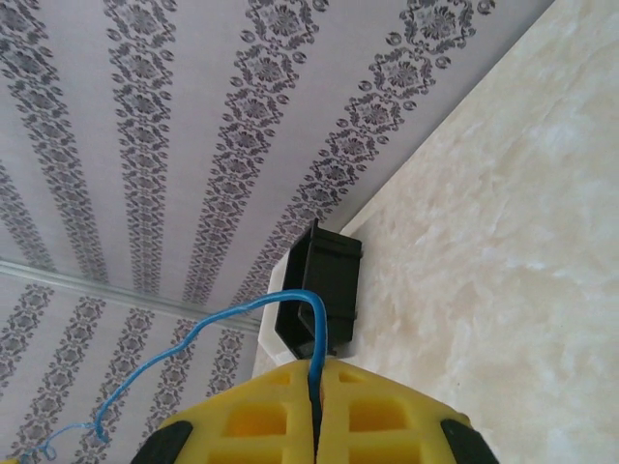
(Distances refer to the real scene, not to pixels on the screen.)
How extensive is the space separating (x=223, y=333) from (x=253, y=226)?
0.56 meters

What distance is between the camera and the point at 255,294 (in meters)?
1.00

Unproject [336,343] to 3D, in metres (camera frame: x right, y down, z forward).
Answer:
(0.034, 0.138, 0.487)

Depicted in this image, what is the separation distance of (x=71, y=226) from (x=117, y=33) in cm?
54.1

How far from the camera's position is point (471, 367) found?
283 millimetres

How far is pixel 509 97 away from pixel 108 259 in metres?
0.91

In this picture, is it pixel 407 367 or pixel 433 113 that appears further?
pixel 433 113

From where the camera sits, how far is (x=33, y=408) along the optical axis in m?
0.91

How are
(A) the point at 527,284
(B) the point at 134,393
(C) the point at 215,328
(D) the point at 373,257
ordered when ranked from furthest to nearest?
(C) the point at 215,328 > (B) the point at 134,393 > (D) the point at 373,257 > (A) the point at 527,284

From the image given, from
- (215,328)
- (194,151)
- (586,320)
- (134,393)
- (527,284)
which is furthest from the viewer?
(215,328)

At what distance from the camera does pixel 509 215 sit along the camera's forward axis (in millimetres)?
290

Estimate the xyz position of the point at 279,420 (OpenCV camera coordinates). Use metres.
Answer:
(-0.006, 0.035, 0.072)

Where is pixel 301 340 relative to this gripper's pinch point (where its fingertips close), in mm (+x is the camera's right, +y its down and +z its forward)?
(-13, 123, 482)

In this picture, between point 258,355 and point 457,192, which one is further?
point 258,355

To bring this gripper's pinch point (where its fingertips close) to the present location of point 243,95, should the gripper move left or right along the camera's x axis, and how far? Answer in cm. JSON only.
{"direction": "left", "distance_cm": 7.9}

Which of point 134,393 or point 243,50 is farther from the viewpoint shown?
point 134,393

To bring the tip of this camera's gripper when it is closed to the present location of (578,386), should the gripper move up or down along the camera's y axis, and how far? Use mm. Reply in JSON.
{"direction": "down", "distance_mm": 46}

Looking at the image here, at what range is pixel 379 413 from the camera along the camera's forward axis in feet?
0.24

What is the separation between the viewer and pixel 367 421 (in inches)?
2.86

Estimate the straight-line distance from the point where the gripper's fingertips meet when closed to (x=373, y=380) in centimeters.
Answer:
2.0

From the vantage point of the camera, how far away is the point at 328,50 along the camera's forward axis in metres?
0.38

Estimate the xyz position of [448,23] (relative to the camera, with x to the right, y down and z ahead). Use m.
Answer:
(0.126, -0.193, 0.343)

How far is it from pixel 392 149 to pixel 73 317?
3.210ft

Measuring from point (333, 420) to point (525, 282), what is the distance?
0.24 meters

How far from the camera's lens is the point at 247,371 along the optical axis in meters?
1.12

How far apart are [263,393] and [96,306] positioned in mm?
1156

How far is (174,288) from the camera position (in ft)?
3.41
